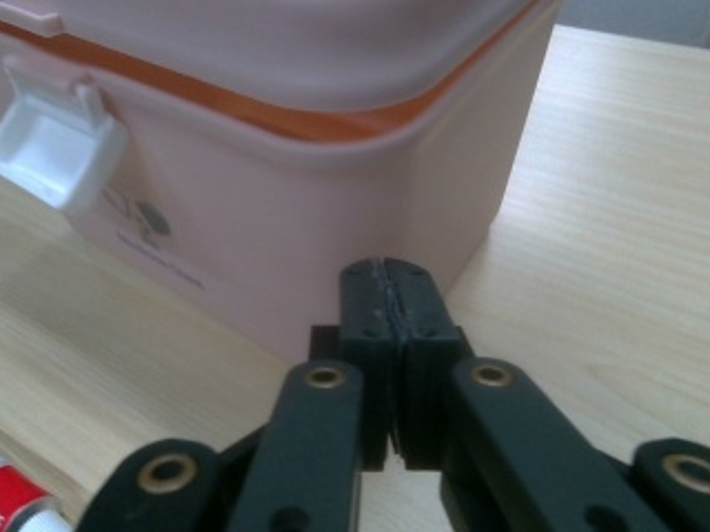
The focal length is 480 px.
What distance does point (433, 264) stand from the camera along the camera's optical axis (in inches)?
7.16

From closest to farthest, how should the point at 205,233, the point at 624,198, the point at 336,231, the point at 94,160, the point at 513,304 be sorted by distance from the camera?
the point at 336,231, the point at 94,160, the point at 205,233, the point at 513,304, the point at 624,198

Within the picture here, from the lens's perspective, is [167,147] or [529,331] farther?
[529,331]

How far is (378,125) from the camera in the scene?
110mm

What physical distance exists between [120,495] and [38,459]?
17.7cm

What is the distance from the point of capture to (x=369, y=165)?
113 millimetres

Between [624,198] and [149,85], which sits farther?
[624,198]

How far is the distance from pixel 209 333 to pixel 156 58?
13.7cm

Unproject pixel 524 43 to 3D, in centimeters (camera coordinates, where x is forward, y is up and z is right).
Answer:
(16.6, 7.6, 5.8)

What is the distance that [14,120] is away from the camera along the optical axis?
14.7 centimetres

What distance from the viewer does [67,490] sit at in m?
0.18

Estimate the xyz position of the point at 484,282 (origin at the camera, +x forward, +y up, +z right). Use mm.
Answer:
(242, -8, 64)

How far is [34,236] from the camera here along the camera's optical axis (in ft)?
0.88

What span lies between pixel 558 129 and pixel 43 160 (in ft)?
0.99

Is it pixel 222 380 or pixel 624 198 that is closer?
pixel 222 380

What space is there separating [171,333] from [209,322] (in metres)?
0.02

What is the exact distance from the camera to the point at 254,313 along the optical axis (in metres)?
0.20

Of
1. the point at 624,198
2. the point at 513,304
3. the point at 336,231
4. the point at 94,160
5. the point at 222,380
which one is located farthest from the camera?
the point at 624,198

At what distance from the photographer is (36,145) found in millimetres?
144

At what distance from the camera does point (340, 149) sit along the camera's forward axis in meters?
0.11

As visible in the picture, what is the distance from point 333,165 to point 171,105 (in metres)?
0.05

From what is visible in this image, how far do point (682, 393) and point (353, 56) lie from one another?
7.68 inches

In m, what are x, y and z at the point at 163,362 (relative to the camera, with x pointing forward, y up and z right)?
(0.214, -0.044, -0.087)
